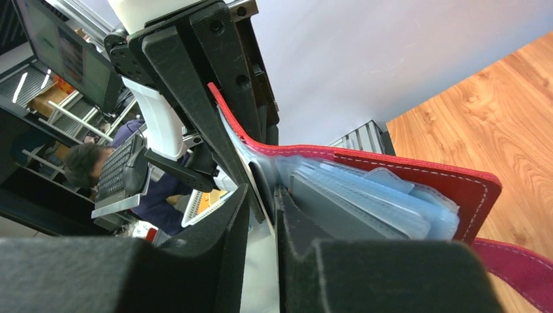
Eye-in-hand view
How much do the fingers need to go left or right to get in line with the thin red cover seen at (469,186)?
right: 3.6 inches
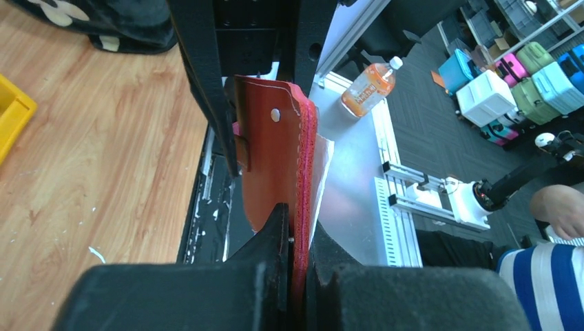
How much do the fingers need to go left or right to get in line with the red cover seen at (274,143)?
left: 0.4 inches
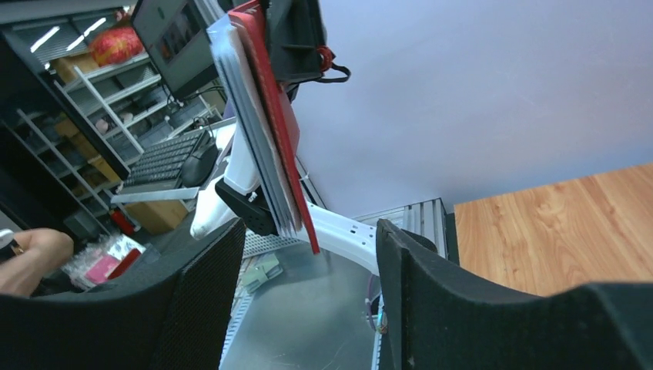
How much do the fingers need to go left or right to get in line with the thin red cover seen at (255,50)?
left: 1.6 inches
